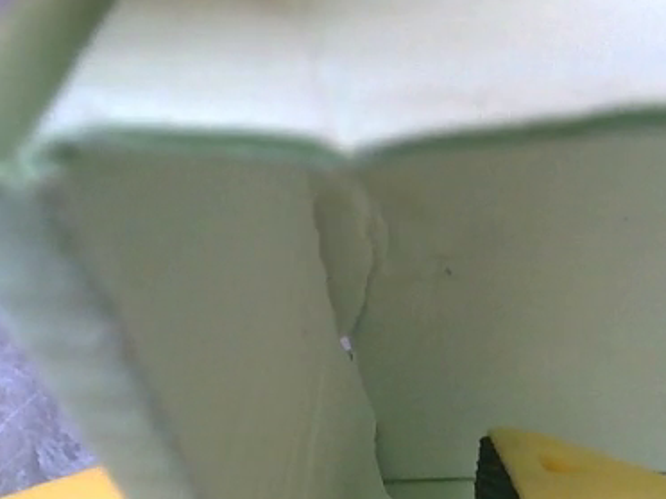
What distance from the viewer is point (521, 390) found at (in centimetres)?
9.7

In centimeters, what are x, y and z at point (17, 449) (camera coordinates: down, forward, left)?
(3.7, 13.5, 5.9)

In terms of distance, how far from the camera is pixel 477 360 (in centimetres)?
9.2

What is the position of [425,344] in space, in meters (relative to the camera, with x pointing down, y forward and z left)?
(0.012, 0.089, -0.012)

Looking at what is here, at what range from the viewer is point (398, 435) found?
107mm

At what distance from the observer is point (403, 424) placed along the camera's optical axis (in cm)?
10.4

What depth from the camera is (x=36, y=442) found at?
13.6 cm

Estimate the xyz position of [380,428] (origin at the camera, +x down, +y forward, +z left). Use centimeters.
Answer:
(2.6, 10.5, -0.7)

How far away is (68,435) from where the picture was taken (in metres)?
0.136

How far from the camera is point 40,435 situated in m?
0.137

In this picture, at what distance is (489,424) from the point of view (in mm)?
103

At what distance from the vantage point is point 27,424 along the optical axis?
0.139 m
